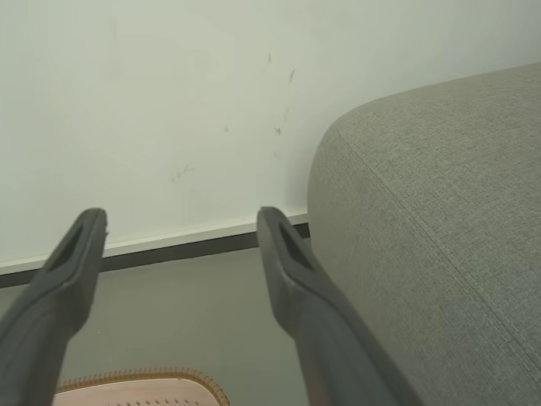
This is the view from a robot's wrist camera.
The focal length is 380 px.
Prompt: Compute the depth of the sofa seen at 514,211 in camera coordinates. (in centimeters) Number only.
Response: 31.1

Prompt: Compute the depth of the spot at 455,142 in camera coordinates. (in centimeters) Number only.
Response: 39.6

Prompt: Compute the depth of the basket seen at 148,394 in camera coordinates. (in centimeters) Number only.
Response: 45.0

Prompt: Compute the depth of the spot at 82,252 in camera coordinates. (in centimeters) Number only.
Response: 8.5

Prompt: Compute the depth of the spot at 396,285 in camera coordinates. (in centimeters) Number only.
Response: 35.0

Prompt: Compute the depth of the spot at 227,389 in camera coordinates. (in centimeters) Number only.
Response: 56.3

